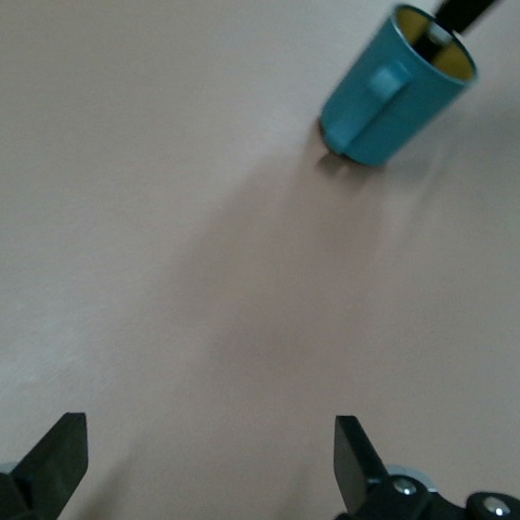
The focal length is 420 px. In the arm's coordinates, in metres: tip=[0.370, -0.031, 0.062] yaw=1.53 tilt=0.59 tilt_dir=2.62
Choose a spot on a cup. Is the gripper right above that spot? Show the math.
Cup: pixel (392, 91)
Going straight down, the gripper lands at: (180, 432)
Offset right in the picture ≈ 0.125 m
Offset up in the picture ≈ 0.215 m
Picture right, in the arm's axes = (cos(yaw), sin(yaw)) = (cos(1.53), sin(1.53)) = (0.041, 0.999)
Picture up, in the arm's axes = (-sin(yaw), cos(yaw)) = (-0.999, 0.041)
Move = offset right × picture right + offset up × picture up = 0.125 × (0.041, 0.999) + 0.215 × (-0.999, 0.041) = (-0.210, 0.134) m
New position = tip + move = (0.370, -0.031) + (-0.210, 0.134) = (0.160, 0.103) m
Length of the move = √((-0.210)² + 0.134²) = 0.249 m
Lined up (within 0.02 m)? 0.249 ≥ 0.02, so no
